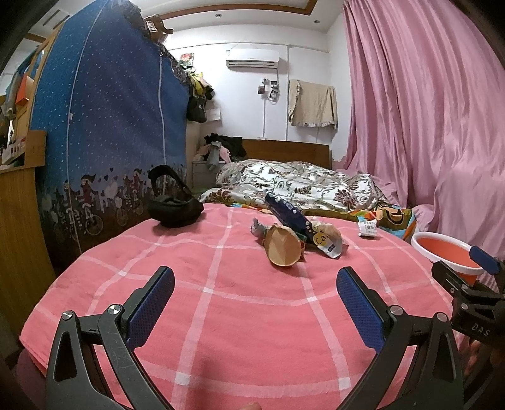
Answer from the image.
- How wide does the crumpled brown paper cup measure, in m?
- The crumpled brown paper cup has a width of 0.052 meters.
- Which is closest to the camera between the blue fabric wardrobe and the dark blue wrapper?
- Looking at the blue fabric wardrobe and the dark blue wrapper, what sits nearer the lens is the dark blue wrapper.
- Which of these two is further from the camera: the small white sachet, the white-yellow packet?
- Of the pair the small white sachet and the white-yellow packet, the one farther out is the small white sachet.
